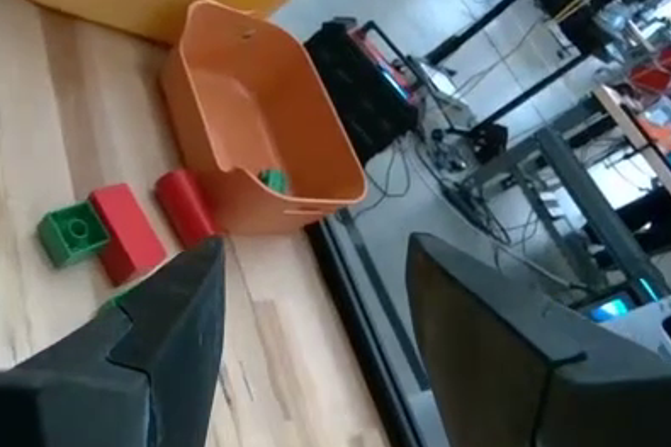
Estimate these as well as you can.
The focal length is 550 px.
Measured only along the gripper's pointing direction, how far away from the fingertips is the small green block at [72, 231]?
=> 214 millimetres
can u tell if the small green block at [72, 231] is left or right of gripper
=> left
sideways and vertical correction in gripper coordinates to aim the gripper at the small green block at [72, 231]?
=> 131 millimetres to the left and 105 millimetres down
